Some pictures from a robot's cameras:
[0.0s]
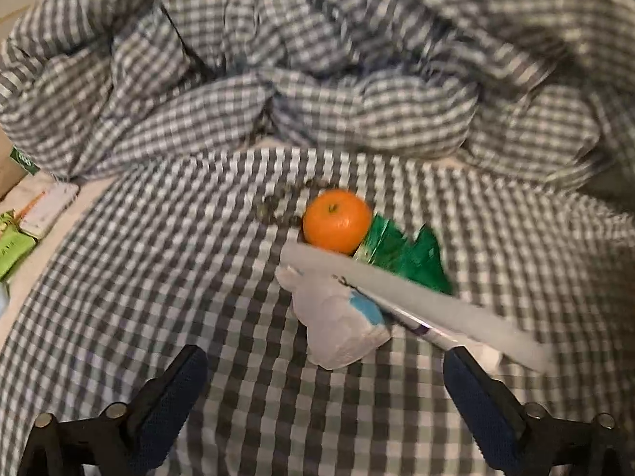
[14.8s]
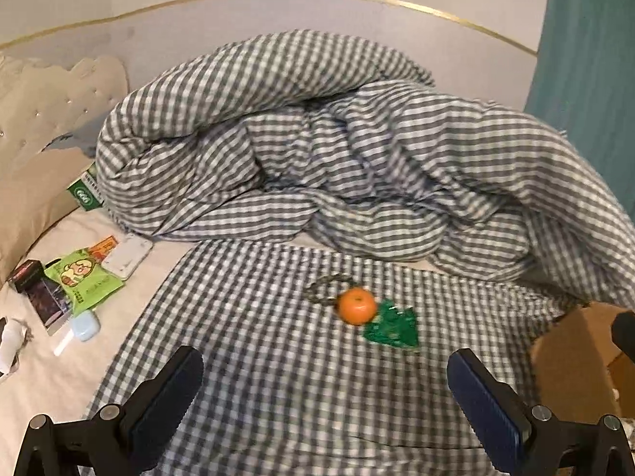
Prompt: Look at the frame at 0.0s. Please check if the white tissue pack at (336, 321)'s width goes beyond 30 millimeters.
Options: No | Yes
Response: Yes

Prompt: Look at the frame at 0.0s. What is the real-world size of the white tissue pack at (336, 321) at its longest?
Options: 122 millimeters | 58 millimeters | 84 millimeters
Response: 58 millimeters

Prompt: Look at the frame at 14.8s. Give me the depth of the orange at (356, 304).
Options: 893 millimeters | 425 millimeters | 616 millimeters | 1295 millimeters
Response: 425 millimeters

